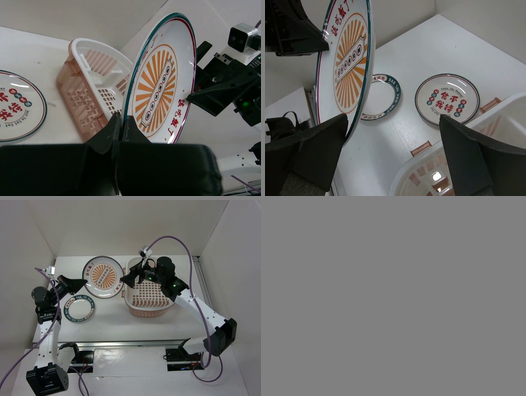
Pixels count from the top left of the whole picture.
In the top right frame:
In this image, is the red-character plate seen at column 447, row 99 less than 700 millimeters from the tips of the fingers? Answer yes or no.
yes

